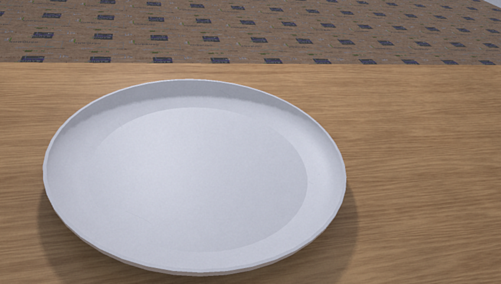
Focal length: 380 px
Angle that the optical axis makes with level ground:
36 degrees
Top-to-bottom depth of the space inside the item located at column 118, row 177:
2 centimetres
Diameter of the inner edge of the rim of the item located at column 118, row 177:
25 centimetres
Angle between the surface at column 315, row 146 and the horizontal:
28 degrees
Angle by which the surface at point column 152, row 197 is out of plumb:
90 degrees
